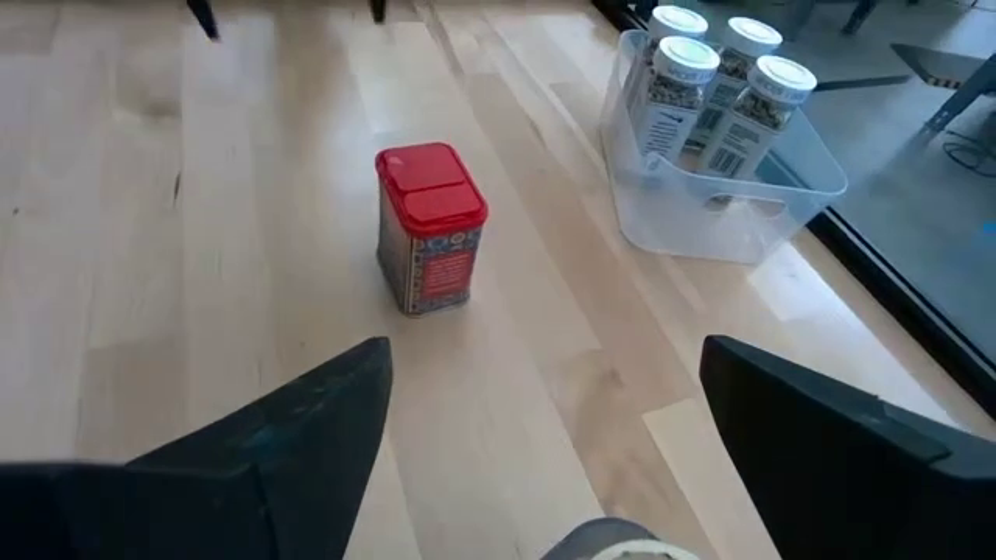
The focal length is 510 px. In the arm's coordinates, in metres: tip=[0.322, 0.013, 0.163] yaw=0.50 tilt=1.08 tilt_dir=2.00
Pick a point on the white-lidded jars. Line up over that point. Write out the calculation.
White-lidded jars: at (708, 78)
Going straight down, the gripper lands at: (473, 556)
Offset right in the picture ≈ 0.150 m
Offset up in the picture ≈ 0.287 m
Picture right, in the arm's axes = (cos(yaw), sin(yaw)) = (cos(0.50), sin(0.50)) = (0.878, 0.479)
Picture up, in the arm's axes = (-sin(yaw), cos(yaw)) = (-0.479, 0.878)
Move = offset right * picture right + offset up * picture up = 0.150 * (0.878, 0.479) + 0.287 * (-0.479, 0.878) = (-0.006, 0.324) m
Target = tip + move = (0.322, 0.013) + (-0.006, 0.324) = (0.316, 0.337) m
Distance to move = sqrt((-0.006)^2 + 0.324^2) = 0.324 m
Lined up before the move (within 0.02 m)? 0.324 >= 0.02, so no
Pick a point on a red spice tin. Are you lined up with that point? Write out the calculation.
Red spice tin: at (428, 229)
Going straight down, the gripper lands at: (473, 556)
Offset right in the picture ≈ -0.034 m
Offset up in the picture ≈ 0.131 m
Picture right, in the arm's axes = (cos(yaw), sin(yaw)) = (cos(0.50), sin(0.50)) = (0.878, 0.479)
Picture up, in the arm's axes = (-sin(yaw), cos(yaw)) = (-0.479, 0.878)
Move = offset right * picture right + offset up * picture up = -0.034 * (0.878, 0.479) + 0.131 * (-0.479, 0.878) = (-0.093, 0.099) m
Target = tip + move = (0.322, 0.013) + (-0.093, 0.099) = (0.229, 0.112) m
Distance to move = sqrt((-0.093)^2 + 0.099^2) = 0.136 m
Lined up (within 0.02 m)? 0.136 >= 0.02, so no
